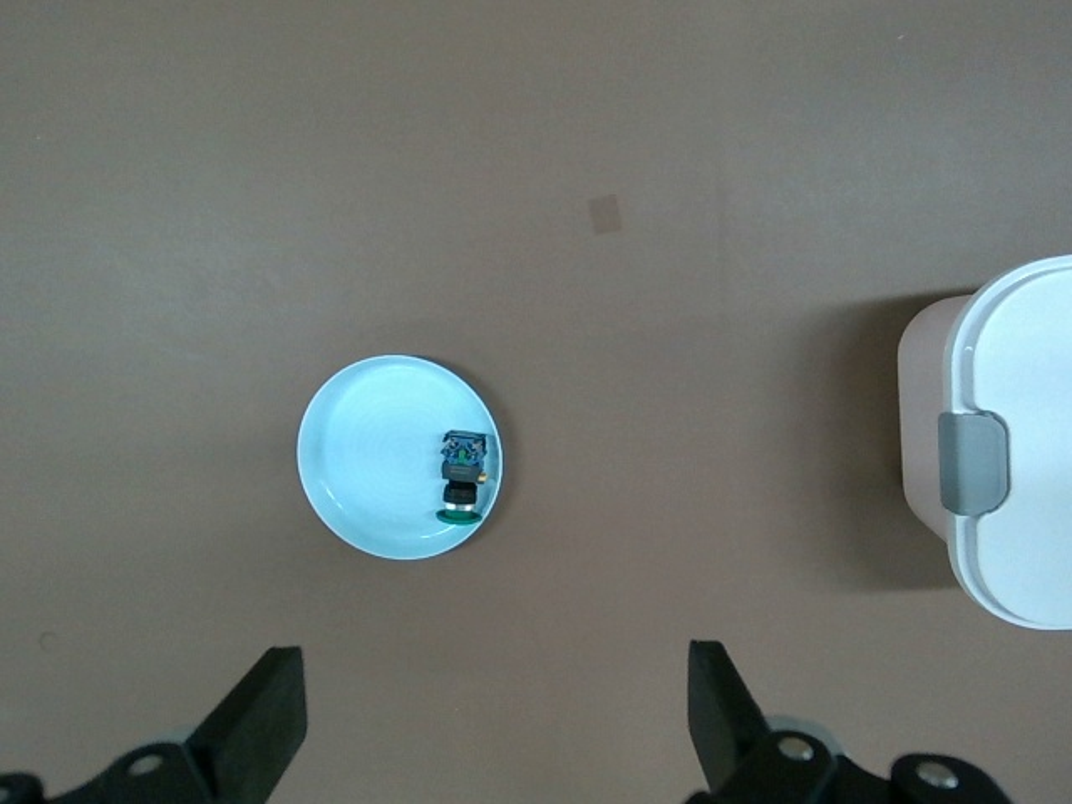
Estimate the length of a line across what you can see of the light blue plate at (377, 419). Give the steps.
Actual size ~ 18.4 cm
Edges: (400, 355), (400, 558)
Apparent size = 558 - 355 = 203 px
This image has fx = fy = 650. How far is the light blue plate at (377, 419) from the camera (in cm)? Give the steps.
Distance from the camera = focal length * actual size / apparent size = 650 * 18.4 / 203 = 58.9 cm
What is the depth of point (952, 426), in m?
0.403
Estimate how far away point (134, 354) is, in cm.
60.0
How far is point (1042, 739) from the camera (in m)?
0.577
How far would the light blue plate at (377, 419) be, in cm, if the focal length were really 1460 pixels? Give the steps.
Distance from the camera = focal length * actual size / apparent size = 1460 * 18.4 / 203 = 132.3 cm
